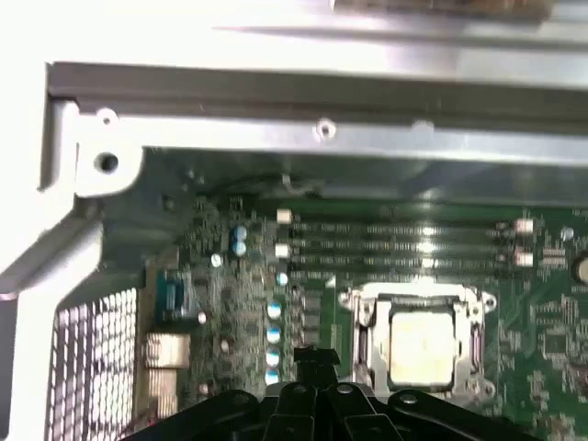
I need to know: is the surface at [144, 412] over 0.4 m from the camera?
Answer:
no
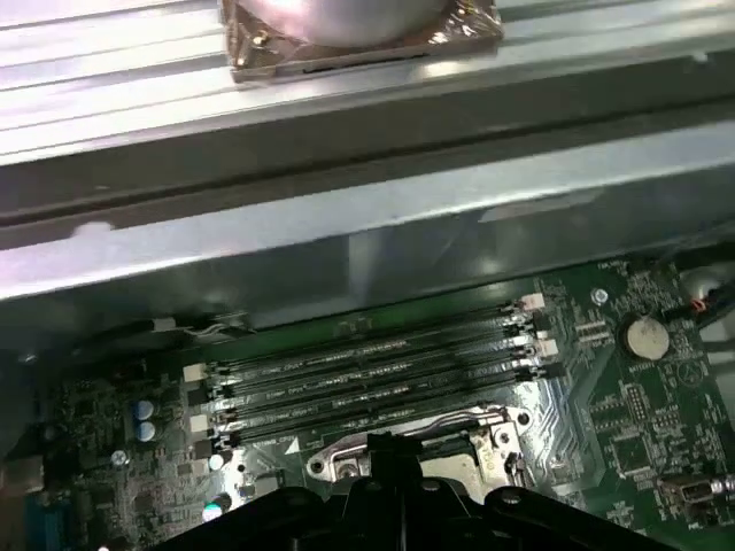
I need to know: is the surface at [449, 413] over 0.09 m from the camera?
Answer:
yes
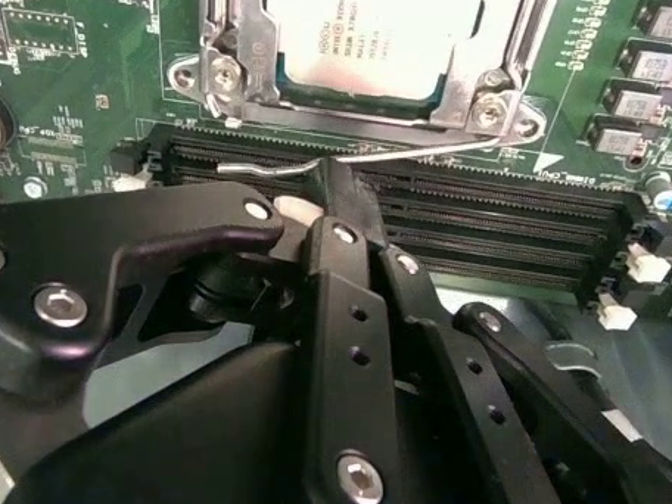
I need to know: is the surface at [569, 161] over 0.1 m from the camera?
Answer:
yes
